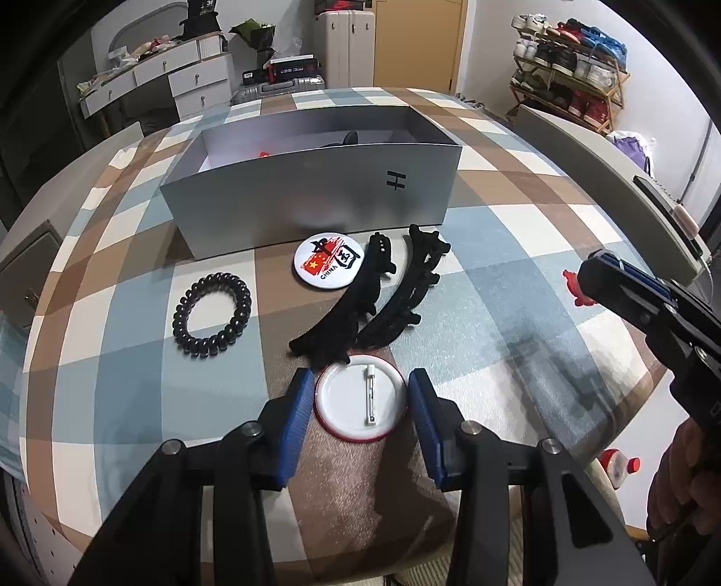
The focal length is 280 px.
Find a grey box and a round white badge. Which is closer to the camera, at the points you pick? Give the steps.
Grey box: at (231, 200), depth: about 13.8 cm
Round white badge: at (329, 259), depth: about 16.0 cm
Comparison: 13.8 < 16.0
Closer to the camera: grey box
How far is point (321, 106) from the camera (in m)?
0.367
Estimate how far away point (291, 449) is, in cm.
7.7
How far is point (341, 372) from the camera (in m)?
0.125
